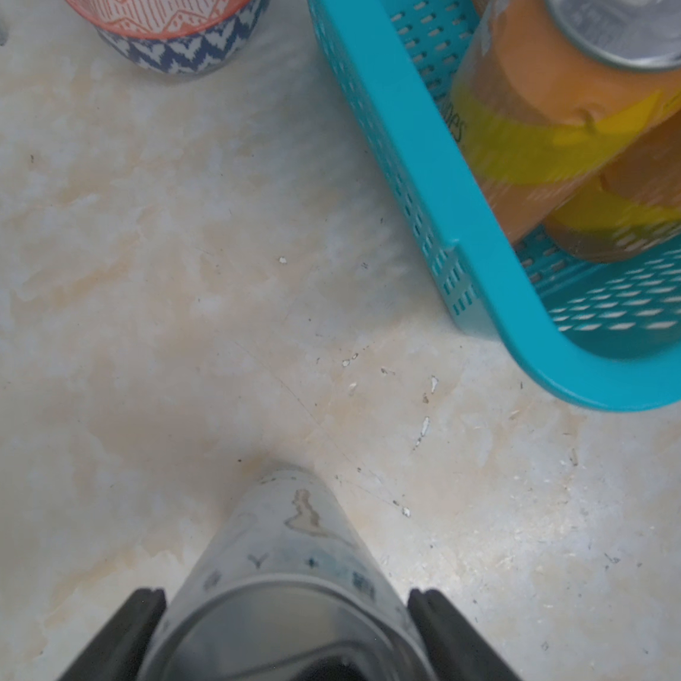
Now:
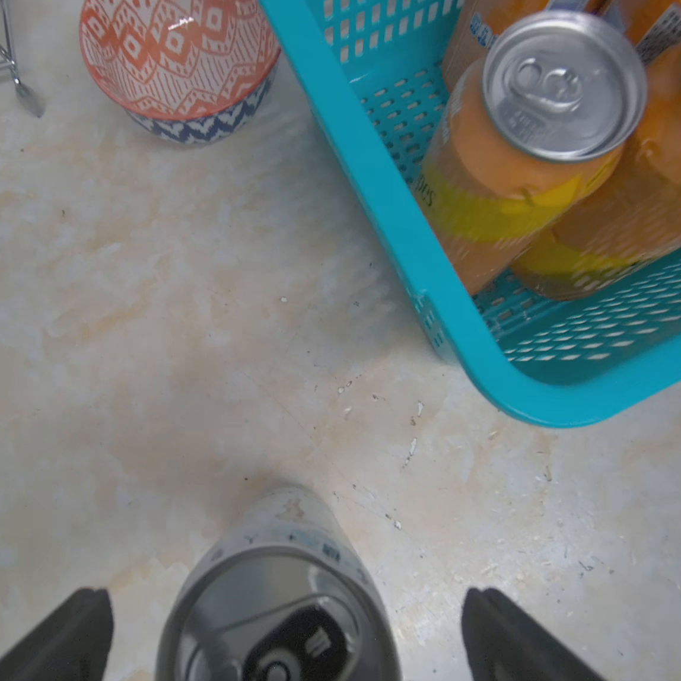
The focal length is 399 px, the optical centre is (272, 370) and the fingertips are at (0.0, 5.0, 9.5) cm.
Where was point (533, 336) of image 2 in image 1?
[567, 303]
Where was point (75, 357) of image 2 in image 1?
[49, 324]
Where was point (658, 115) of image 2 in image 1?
out of view
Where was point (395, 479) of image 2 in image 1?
[405, 461]
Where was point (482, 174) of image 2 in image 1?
[532, 93]
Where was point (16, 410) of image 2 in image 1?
out of view
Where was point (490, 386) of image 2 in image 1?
[529, 356]
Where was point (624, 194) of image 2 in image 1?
out of view
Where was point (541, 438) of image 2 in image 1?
[567, 418]
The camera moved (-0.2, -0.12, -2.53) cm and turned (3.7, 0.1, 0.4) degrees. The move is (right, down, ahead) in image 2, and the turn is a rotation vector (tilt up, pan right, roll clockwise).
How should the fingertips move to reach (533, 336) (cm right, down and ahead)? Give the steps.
Match in image 1: (567, 303)
Lens distortion: small
Without the rotation = (567, 303) rotated by (-3.7, -0.1, -0.4) degrees = (563, 327)
Shift in x = 563 - 533 = 30 px
Pixels from centre = 563 - 272 = 291 px
Depth = (focal length * move right - pixels from centre * move ahead) / shift = (399 * (-0.2) - 291 * (-2.53)) / 30 = (-79.8 - (-736.23)) / 30 = 656.43 / 30 = 21.9 cm
Right of the camera = (x - centre x) * depth / focal length = (533 - 272) * 21.9 / 399 = 14.3 cm
Down from the camera = (y - centre y) * depth / focal length = (336 - 370) * 21.9 / 399 = -1.9 cm
From the fingertips = (right, down, depth) - fingertips = (14.3, -1.9, 21.9) - (0.0, 5.0, 9.5) = (14.3, -6.9, 12.4) cm
Is that point where the fingertips would close? no
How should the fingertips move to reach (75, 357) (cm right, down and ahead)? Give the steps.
Match in image 1: (49, 324)
Lens distortion: small
Without the rotation = (49, 324) rotated by (-3.7, -0.1, -0.4) degrees = (49, 351)
Shift in x = 49 - 75 = -26 px
Pixels from centre = 49 - 272 = -223 px
Depth = (focal length * move right - pixels from centre * move ahead) / shift = (399 * (-0.2) - (-223) * (-2.53)) / (-26) = (-79.8 - 564.19) / (-26) = -643.99 / (-26) = 24.8 cm
Right of the camera = (x - centre x) * depth / focal length = (75 - 272) * 24.8 / 399 = -12.2 cm
Down from the camera = (y - centre y) * depth / focal length = (357 - 370) * 24.8 / 399 = -0.8 cm
From the fingertips = (right, down, depth) - fingertips = (-12.2, -0.8, 24.8) - (0.0, 5.0, 9.5) = (-12.2, -5.8, 15.3) cm
Is that point where the fingertips would close? no
